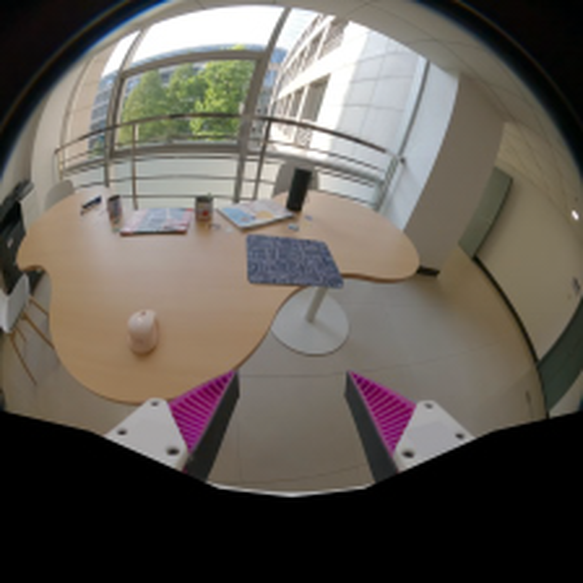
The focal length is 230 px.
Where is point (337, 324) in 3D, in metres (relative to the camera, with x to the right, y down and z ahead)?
(0.325, 0.239, 1.607)

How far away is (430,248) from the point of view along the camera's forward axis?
223.3 centimetres

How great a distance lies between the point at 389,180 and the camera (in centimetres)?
210.5

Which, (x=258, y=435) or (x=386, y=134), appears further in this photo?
(x=386, y=134)

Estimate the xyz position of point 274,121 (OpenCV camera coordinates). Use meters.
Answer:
(-0.152, -1.491, 1.583)

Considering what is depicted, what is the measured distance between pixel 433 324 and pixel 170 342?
217.2 cm

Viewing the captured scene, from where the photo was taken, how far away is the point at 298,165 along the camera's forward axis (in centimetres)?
159.2

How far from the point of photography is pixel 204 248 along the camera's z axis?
2.272ft

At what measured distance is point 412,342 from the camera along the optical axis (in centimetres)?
164.5

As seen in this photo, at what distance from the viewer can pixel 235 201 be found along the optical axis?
6.927 feet

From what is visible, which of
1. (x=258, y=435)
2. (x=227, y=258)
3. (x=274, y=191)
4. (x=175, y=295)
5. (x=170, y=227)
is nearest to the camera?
(x=175, y=295)

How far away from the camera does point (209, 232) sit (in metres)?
0.76

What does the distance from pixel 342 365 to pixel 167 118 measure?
2.52m

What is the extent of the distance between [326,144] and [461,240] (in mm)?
3710

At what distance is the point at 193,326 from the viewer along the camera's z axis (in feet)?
1.60

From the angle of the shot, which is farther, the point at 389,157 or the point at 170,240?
the point at 389,157

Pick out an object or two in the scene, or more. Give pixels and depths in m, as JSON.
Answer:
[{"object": "bluish patterned mat", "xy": [292, 261], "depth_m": 0.739}, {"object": "grey floor", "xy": [469, 326], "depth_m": 1.987}, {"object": "table", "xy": [157, 282], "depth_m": 0.547}, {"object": "small white mouse", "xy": [141, 329], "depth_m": 0.396}]

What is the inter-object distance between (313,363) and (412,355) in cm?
82.9
